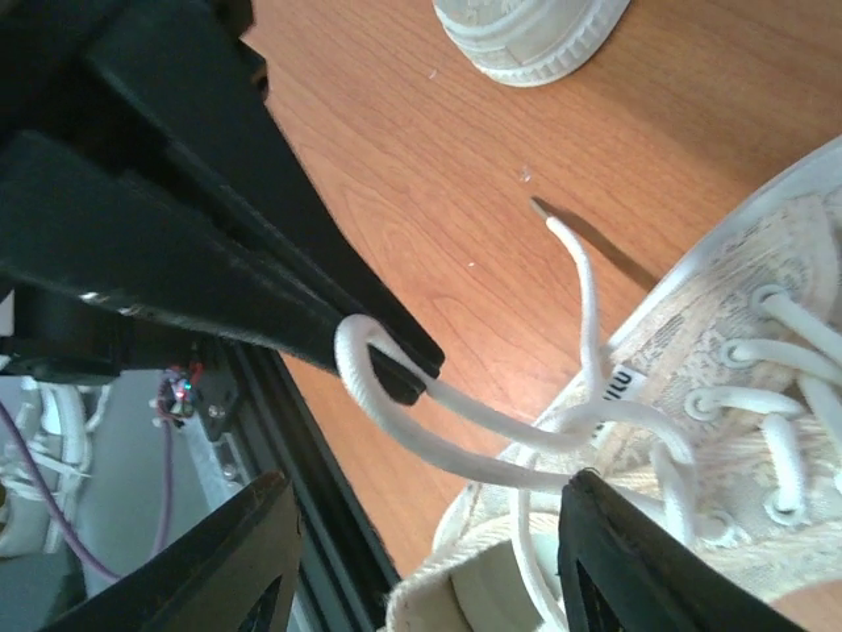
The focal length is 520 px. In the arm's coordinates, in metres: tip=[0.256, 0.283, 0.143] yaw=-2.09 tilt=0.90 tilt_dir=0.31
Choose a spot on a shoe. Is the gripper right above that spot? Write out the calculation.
Shoe: at (712, 424)
Where the gripper would land: (597, 455)
Gap right in the image ≈ 0.029 m
Gap up in the image ≈ 0.011 m
Image right, in the arm's axes = (cos(yaw), sin(yaw)) = (cos(-2.09), sin(-2.09)) = (-0.496, -0.868)
Image up, in the arm's axes = (-sin(yaw), cos(yaw)) = (0.868, -0.496)
Move = gap right × image right + gap up × image up = 0.029 × (-0.496, -0.868) + 0.011 × (0.868, -0.496) = (-0.005, -0.031) m
Target = tip + move = (0.256, 0.283) + (-0.005, -0.031) = (0.251, 0.252) m
Distance to move = √((-0.005)² + (-0.031)²) = 0.031 m
Lined up (within 0.02 m)? 0.031 ≥ 0.02, so no
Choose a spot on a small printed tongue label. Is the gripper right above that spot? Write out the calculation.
Small printed tongue label: at (626, 382)
Where the gripper would land: (597, 455)
Gap right in the image ≈ 0.006 m
Gap up in the image ≈ 0.021 m
Image right, in the arm's axes = (cos(yaw), sin(yaw)) = (cos(-2.09), sin(-2.09)) = (-0.496, -0.868)
Image up, in the arm's axes = (-sin(yaw), cos(yaw)) = (0.868, -0.496)
Move = gap right × image right + gap up × image up = 0.006 × (-0.496, -0.868) + 0.021 × (0.868, -0.496) = (0.015, -0.016) m
Target = tip + move = (0.256, 0.283) + (0.015, -0.016) = (0.271, 0.267) m
Distance to move = √(0.015² + (-0.016)²) = 0.022 m
Lined up (within 0.02 m)? 0.022 ≥ 0.02, so no
